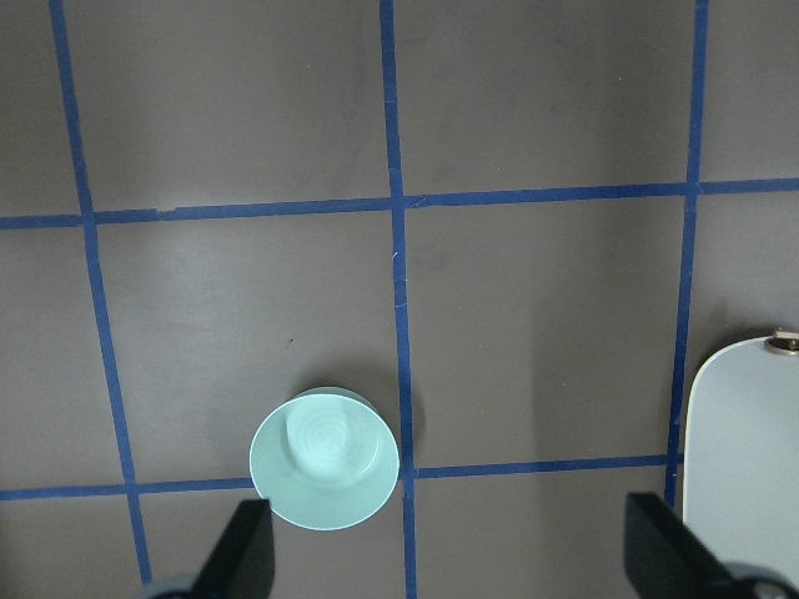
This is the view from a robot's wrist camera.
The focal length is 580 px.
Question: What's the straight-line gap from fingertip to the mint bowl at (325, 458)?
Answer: 36.5 centimetres.

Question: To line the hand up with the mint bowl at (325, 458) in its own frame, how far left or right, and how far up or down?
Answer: Left by 8.0 centimetres, down by 11.9 centimetres.

